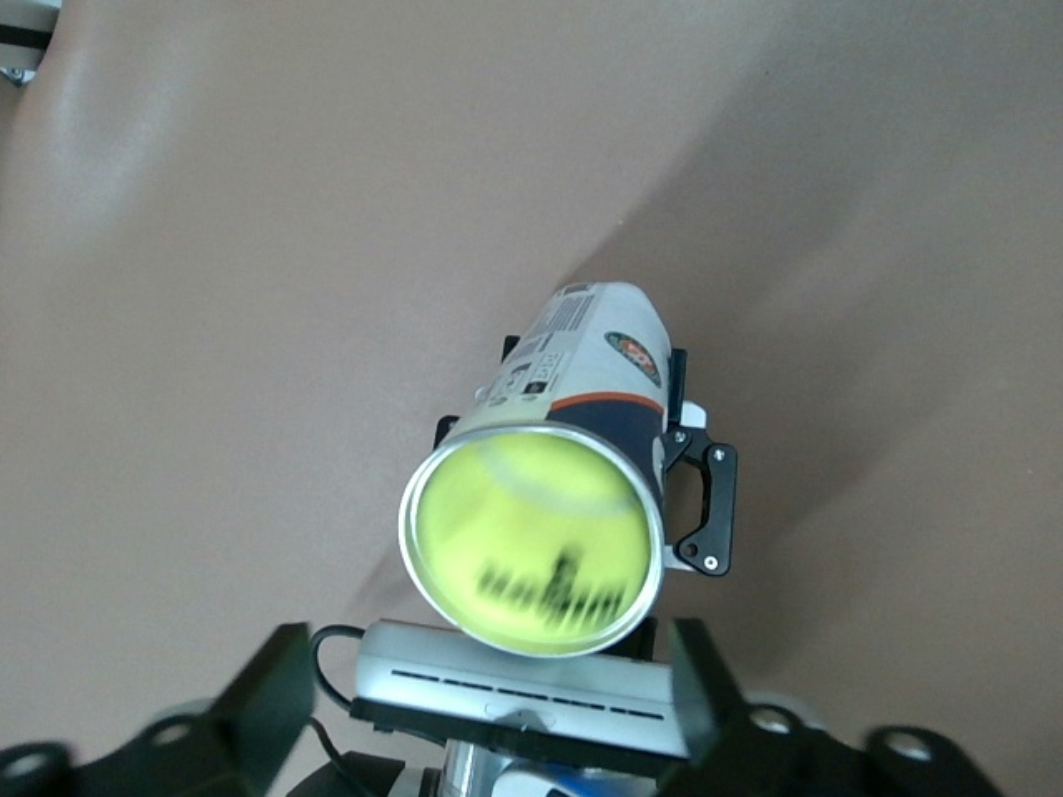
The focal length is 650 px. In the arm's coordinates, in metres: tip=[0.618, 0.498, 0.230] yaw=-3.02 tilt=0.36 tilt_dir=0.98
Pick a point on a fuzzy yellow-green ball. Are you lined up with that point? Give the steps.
Fuzzy yellow-green ball: at (532, 538)
Where the gripper would land: (521, 566)
Gap right in the picture ≈ 0.003 m
Gap up in the picture ≈ 0.008 m
Picture right, in the arm's axes = (cos(yaw), sin(yaw)) = (cos(-3.02), sin(-3.02)) = (-0.993, -0.121)
Picture up, in the arm's axes = (-sin(yaw), cos(yaw)) = (0.121, -0.993)
Move = gap right · picture right + gap up · picture up = 0.003 · (-0.993, -0.121) + 0.008 · (0.121, -0.993) = (-0.002, -0.008) m
Goal = tip + move = (0.618, 0.498) + (-0.002, -0.008) = (0.616, 0.490) m
Distance to move = √((-0.002)² + (-0.008)²) = 0.008 m
Lined up (within 0.02 m)? 0.008 < 0.02, so yes
